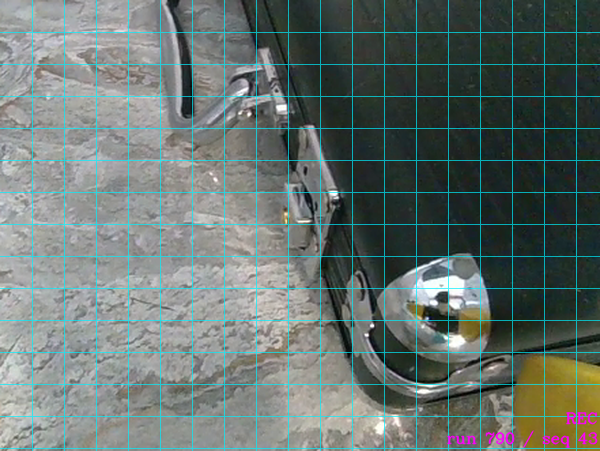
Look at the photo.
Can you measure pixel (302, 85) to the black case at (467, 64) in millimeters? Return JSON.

{"estimate_mm": 43}

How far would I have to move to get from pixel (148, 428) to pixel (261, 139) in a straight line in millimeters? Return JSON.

{"estimate_mm": 108}

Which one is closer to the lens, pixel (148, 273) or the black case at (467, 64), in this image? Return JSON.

{"estimate": "black case at (467, 64)"}

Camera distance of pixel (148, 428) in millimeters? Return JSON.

{"estimate_mm": 142}

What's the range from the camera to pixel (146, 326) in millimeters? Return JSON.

{"estimate_mm": 157}

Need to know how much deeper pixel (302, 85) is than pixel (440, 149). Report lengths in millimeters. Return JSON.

{"estimate_mm": 26}

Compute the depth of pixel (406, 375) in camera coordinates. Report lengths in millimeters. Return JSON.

{"estimate_mm": 116}

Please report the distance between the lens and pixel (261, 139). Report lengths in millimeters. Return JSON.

{"estimate_mm": 201}

